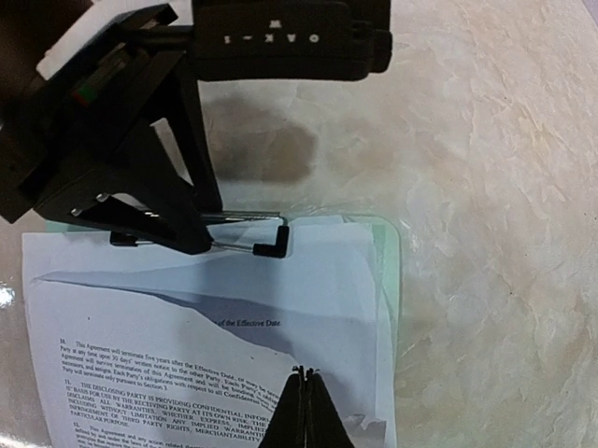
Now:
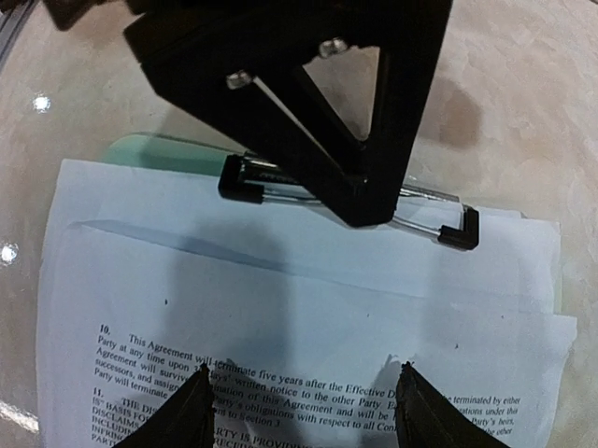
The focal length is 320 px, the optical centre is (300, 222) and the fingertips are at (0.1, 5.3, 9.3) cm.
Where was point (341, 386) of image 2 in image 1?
[191, 365]
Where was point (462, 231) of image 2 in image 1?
[274, 244]
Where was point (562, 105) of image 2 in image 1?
[407, 106]
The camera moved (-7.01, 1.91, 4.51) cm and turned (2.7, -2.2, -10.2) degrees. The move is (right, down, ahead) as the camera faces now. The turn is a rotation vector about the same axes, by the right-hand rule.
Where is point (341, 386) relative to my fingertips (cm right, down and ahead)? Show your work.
Match in image 1: (191, 365)
Lens distortion: too large to triangulate
Depth ≈ 9.8 cm
Right of the camera ≈ 1.4 cm
Down from the camera ≈ 5.5 cm
From the fingertips = (right, down, depth) − fingertips = (1.4, 5.5, 9.8) − (0.1, 5.3, 9.3) = (1.3, 0.2, 0.5) cm
If I closed now, would that point be between the fingertips? yes
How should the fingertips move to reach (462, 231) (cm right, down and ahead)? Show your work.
Match in image 1: (274, 244)
Lens distortion: too large to triangulate
Depth ≈ 10.8 cm
Right of the camera ≈ 6.0 cm
Down from the camera ≈ 0.3 cm
From the fingertips = (right, down, depth) − fingertips = (6.0, 0.3, 10.8) − (0.1, 5.3, 9.3) = (5.9, -5.0, 1.5) cm
If I closed now, would that point be between the fingertips? no
